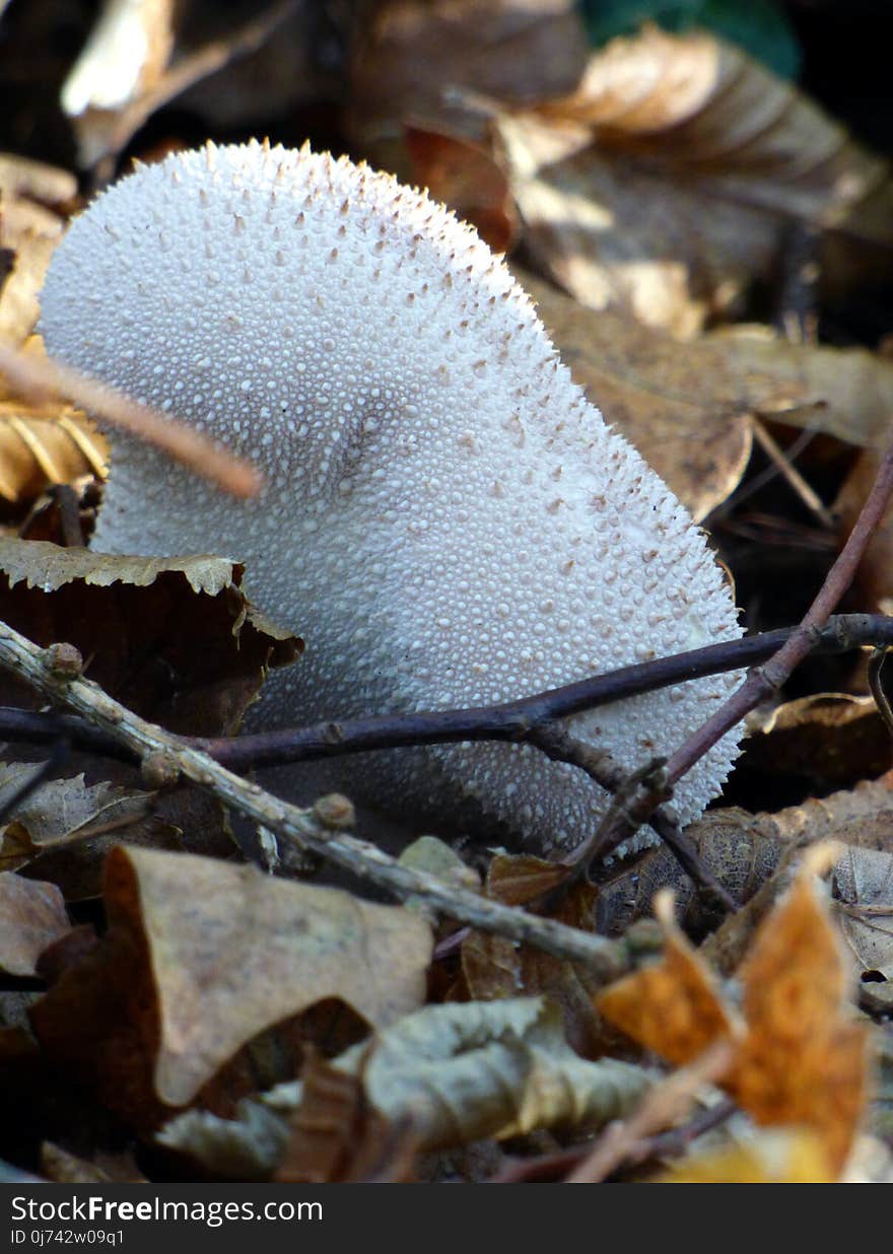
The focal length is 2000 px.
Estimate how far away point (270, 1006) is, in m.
0.14
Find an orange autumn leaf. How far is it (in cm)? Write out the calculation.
Location: (776, 1015)
Edges: (657, 912), (865, 1098)
Size in the image = sqrt((865 - 657)^2 + (1098 - 912)^2) = 279 px
Actual size: about 1.8 cm
Depth = focal length * actual size / size in the image = 2000 * 1.8 / 279 = 12.9 cm
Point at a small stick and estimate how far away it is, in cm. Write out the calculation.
Location: (653, 1116)
Edges: (566, 1183), (732, 1046)
Size in the image = sqrt((732 - 566)^2 + (1183 - 1046)^2) = 215 px
Actual size: about 1.3 cm
Depth = focal length * actual size / size in the image = 2000 * 1.3 / 215 = 12.1 cm
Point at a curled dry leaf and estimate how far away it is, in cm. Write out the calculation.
Location: (436, 1088)
Edges: (162, 1136), (639, 1068)
Size in the image = sqrt((639 - 162)^2 + (1136 - 1068)^2) = 482 px
Actual size: about 3.3 cm
Depth = focal length * actual size / size in the image = 2000 * 3.3 / 482 = 13.7 cm
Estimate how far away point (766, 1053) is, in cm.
12.9
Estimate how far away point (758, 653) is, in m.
0.18
